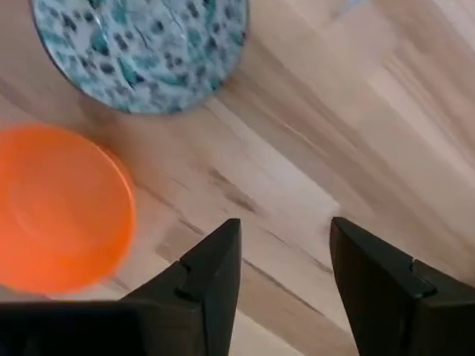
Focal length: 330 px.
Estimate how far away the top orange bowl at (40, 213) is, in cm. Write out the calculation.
Real span: about 11.8 cm
Opposite edges: (39, 126), (39, 292)
Span in the image = 292 - 126 = 166 px
Depth = focal length * real span / span in the image = 330 * 11.8 / 166 = 23.5 cm
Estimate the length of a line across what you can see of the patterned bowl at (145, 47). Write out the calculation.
Real span: about 11.4 cm
Opposite edges: (48, 54), (240, 54)
Span in the image = 240 - 48 = 192 px
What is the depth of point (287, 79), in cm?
25.9
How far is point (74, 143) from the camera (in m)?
0.229
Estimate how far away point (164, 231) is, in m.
0.276
